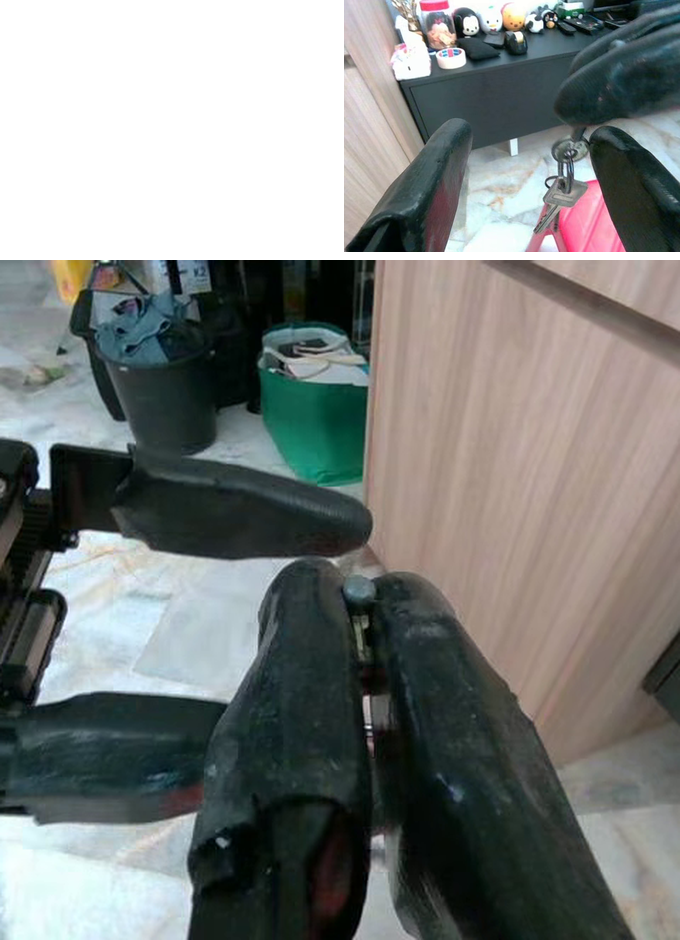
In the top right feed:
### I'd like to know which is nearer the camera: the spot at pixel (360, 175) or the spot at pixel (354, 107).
spot at pixel (354, 107)

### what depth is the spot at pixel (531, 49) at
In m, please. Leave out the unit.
0.802

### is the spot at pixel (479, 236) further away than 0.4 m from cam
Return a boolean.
True

